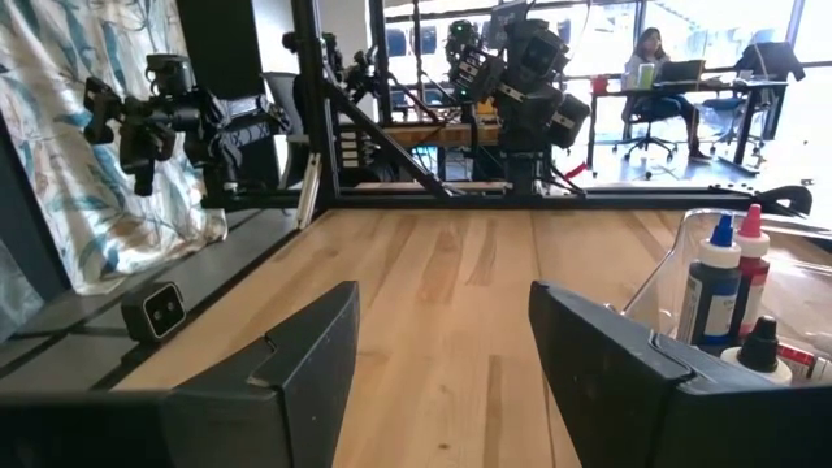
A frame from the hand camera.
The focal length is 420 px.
The cap @ <758, 352>: nearer than 28 centimeters to the end effector's fingertips?
Options: Yes | No
Yes

In the direction the gripper is pointing, how far off is the blue-labelled bottle @ <715, 274>?
Options: 4.6 centimeters | 19.9 centimeters | 9.6 centimeters
19.9 centimeters

How far does the blue-labelled bottle @ <715, 274> sit to either side of the jaws?
Options: right by 22.3 centimeters | left by 22.3 centimeters
right by 22.3 centimeters

